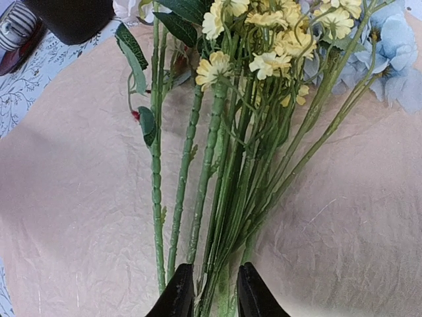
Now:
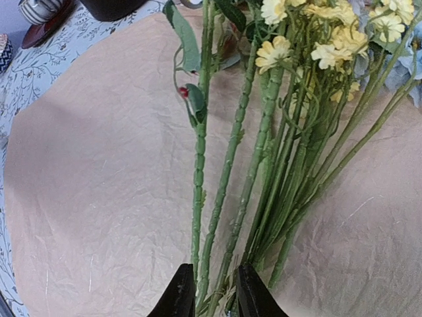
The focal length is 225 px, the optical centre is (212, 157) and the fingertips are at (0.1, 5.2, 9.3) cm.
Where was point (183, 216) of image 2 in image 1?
[151, 231]
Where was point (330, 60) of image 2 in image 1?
[266, 70]
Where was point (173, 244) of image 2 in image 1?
[145, 258]
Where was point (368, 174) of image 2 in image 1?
[328, 176]
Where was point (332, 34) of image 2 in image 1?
[275, 40]
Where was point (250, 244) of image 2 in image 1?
[207, 255]
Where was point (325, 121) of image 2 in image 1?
[272, 130]
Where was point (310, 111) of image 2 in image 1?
[255, 122]
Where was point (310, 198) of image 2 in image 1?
[264, 207]
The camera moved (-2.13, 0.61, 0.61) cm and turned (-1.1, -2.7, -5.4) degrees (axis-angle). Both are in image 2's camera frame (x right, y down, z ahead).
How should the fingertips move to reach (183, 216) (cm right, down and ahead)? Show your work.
In image 1: (151, 231)
Lens distortion: too large to triangulate
Depth ≈ 14.6 cm
Right of the camera = (x − centre x) × depth ÷ focal length = (183 − 212) × 14.6 ÷ 225 = -1.9 cm
Down from the camera = (y − centre y) × depth ÷ focal length = (216 − 157) × 14.6 ÷ 225 = 3.8 cm
From the fingertips = (right, down, depth) − fingertips = (-1.9, 3.8, 14.6) − (0.1, 5.2, 9.3) = (-2.0, -1.4, 5.3) cm
Would the fingertips close on that exact spot? no
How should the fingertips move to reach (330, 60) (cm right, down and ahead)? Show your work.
In image 1: (266, 70)
Lens distortion: too large to triangulate
Depth ≈ 9.6 cm
Right of the camera ≈ 6.0 cm
Down from the camera ≈ -4.9 cm
From the fingertips = (right, down, depth) − fingertips = (6.0, -4.9, 9.6) − (0.1, 5.2, 9.3) = (5.9, -10.1, 0.3) cm
Would the fingertips close on that exact spot? no
